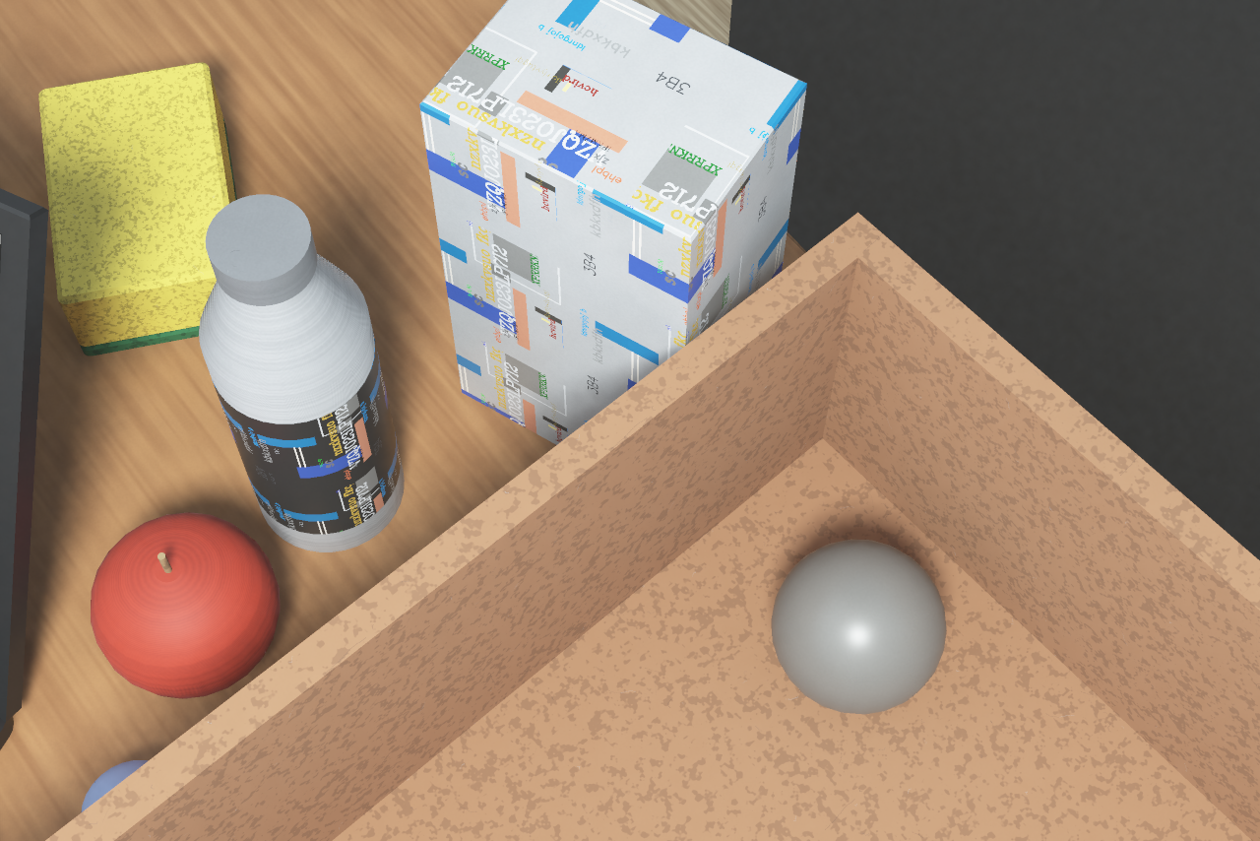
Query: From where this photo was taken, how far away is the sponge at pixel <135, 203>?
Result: About 689 mm.
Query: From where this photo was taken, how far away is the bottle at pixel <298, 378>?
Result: About 566 mm.
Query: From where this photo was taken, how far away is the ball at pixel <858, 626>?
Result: About 591 mm.
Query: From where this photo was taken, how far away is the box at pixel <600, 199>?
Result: About 534 mm.
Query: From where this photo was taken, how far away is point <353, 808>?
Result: About 605 mm.
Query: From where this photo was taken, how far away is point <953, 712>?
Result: About 635 mm.
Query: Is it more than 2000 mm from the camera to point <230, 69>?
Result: No.
